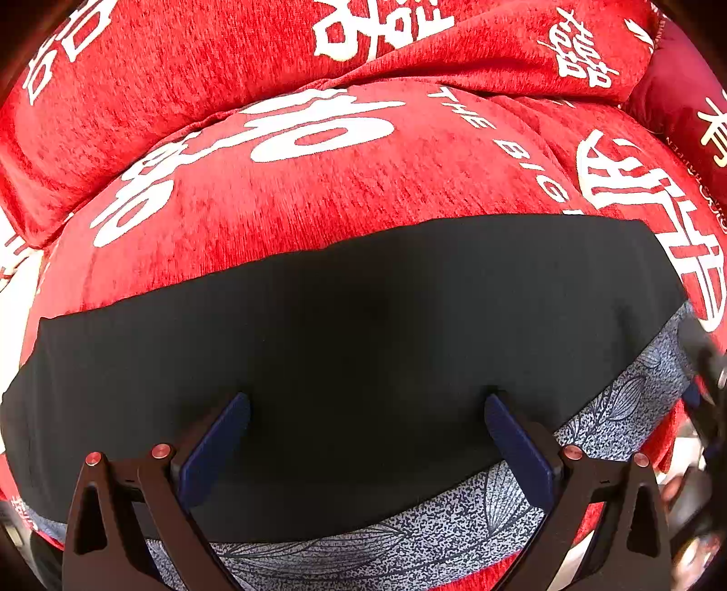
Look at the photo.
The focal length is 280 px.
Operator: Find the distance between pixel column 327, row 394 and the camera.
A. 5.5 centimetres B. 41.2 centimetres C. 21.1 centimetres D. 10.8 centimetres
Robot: D
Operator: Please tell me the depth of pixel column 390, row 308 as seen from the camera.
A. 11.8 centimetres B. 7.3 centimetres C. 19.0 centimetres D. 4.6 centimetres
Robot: A
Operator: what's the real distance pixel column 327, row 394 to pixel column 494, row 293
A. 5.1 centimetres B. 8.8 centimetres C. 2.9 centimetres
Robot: B
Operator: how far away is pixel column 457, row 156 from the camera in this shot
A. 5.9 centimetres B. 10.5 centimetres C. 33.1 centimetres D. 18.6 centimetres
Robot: D
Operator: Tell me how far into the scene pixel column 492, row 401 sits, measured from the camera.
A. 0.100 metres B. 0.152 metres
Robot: A
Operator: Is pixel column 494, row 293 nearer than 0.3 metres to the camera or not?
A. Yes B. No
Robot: A
